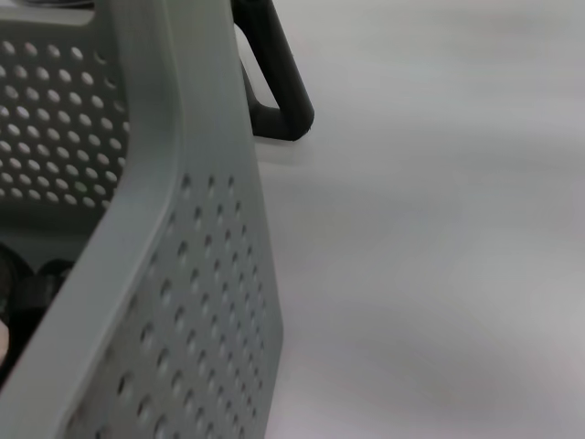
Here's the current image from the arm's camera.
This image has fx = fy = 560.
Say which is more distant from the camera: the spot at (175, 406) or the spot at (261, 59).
The spot at (261, 59).
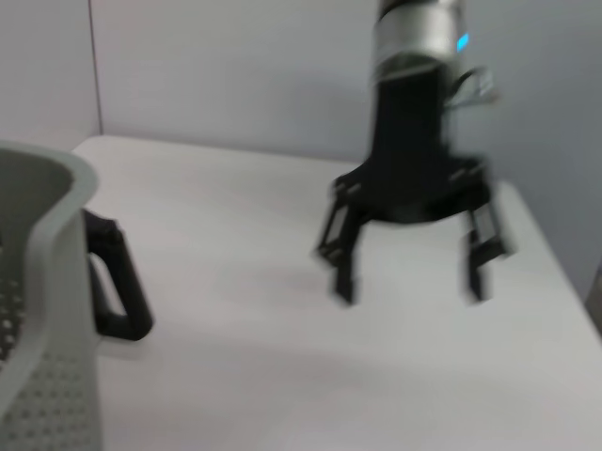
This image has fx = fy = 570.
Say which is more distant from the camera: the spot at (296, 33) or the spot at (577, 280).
The spot at (577, 280).
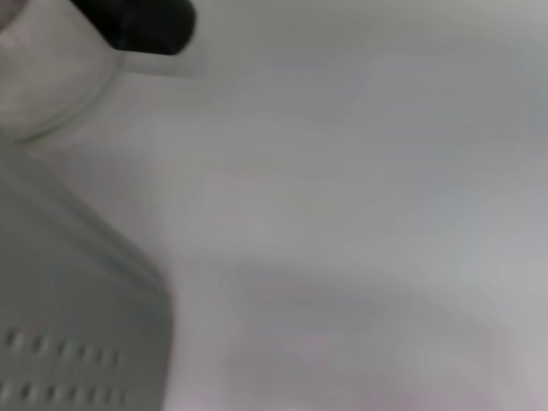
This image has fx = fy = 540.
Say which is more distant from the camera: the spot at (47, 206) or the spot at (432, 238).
The spot at (432, 238).
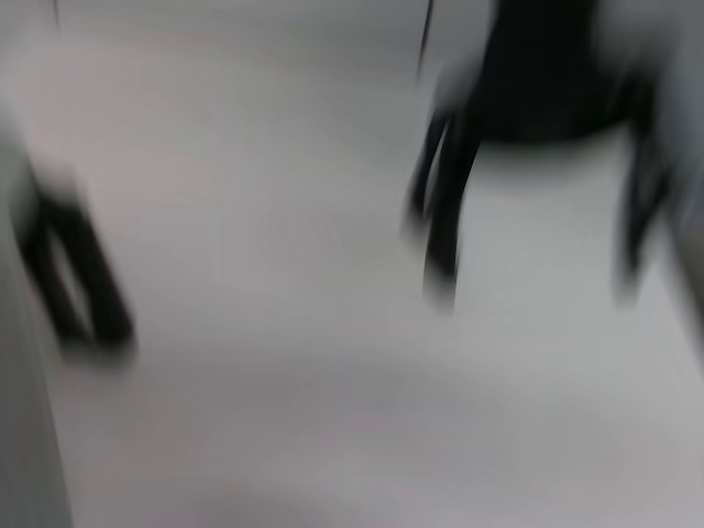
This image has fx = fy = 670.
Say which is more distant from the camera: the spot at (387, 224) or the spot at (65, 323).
The spot at (387, 224).
